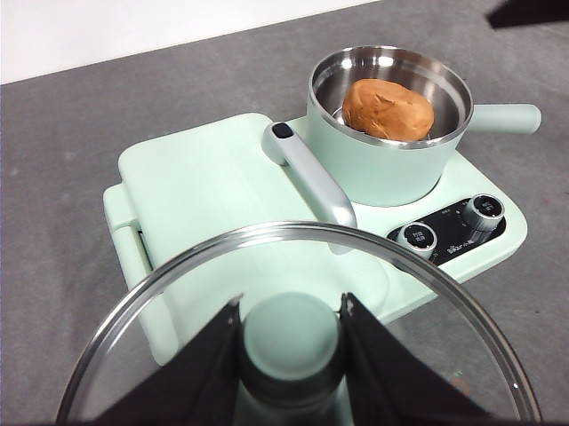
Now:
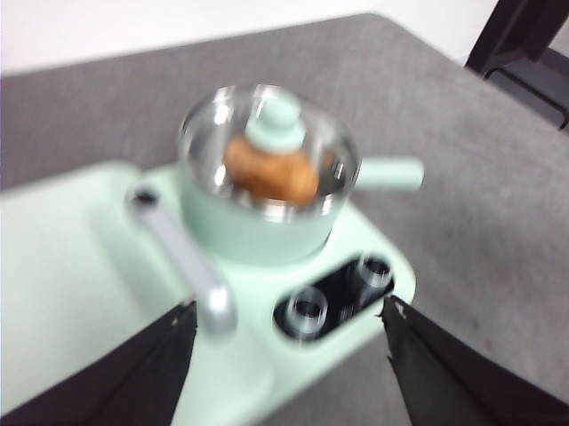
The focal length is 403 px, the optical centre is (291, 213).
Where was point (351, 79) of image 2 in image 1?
[464, 43]
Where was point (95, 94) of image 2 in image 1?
[228, 63]
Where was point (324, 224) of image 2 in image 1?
[437, 163]
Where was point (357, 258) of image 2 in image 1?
[467, 201]
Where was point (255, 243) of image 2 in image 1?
[373, 175]
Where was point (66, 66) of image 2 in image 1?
[203, 40]
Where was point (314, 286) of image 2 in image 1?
[424, 223]
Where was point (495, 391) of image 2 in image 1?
on the gripper
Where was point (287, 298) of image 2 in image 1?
[399, 228]
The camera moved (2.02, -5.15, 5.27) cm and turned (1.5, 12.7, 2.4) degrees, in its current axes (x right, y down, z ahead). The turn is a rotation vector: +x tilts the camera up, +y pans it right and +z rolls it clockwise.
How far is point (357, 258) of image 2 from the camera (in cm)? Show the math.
In image 1: (467, 201)
Lens distortion: small
With the camera's turn undone = (467, 201) rotated by (-1.5, -12.7, -2.4) degrees = (368, 207)
Shift in y = 207 - 258 = -51 px
Pixels from centre = 207 - 213 = -6 px
Depth = (focal length * move down - pixels from centre * move ahead) / shift = (403 * (-5.15) - (-6) * 5.27) / (-51) = (-2075.45 - (-31.62)) / (-51) = -2043.83 / (-51) = 40.1 cm
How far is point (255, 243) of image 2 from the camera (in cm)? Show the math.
In image 1: (373, 175)
Lens distortion: small
With the camera's turn undone = (373, 175) rotated by (-1.5, -12.7, -2.4) degrees = (281, 185)
Shift in y = 185 - 243 = -58 px
Pixels from centre = 185 - 213 = -28 px
Depth = (focal length * move down - pixels from centre * move ahead) / shift = (403 * (-5.15) - (-28) * 5.27) / (-58) = (-2075.45 - (-147.56)) / (-58) = -1927.89 / (-58) = 33.2 cm
